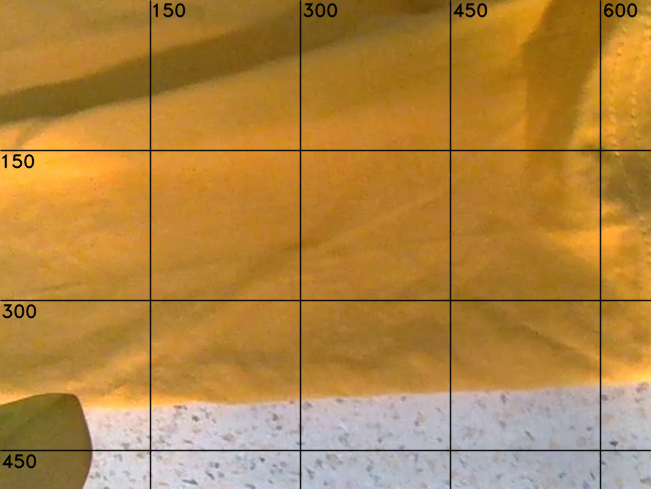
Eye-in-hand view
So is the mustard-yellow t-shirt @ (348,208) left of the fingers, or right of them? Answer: left
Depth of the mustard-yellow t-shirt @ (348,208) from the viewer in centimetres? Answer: 19.4
